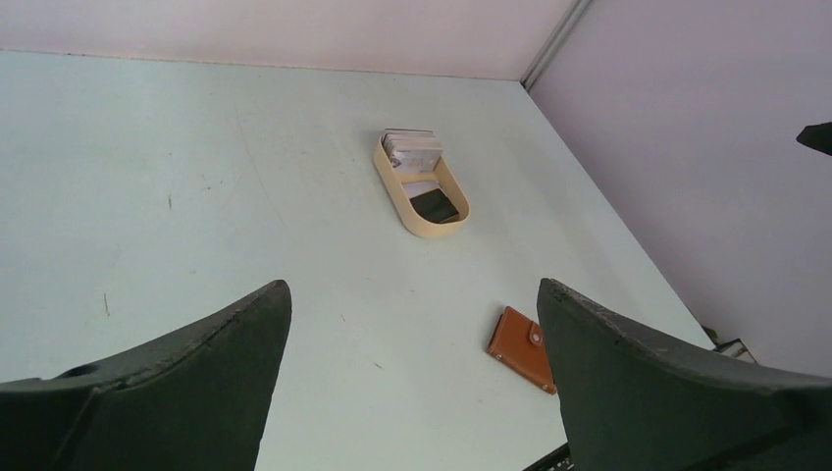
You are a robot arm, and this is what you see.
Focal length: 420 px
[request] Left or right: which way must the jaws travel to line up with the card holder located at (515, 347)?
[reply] right
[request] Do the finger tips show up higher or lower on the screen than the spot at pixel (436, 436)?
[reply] higher
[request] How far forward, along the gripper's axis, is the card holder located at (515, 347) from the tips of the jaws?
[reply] roughly 0.160 m
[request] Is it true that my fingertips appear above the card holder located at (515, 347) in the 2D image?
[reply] yes
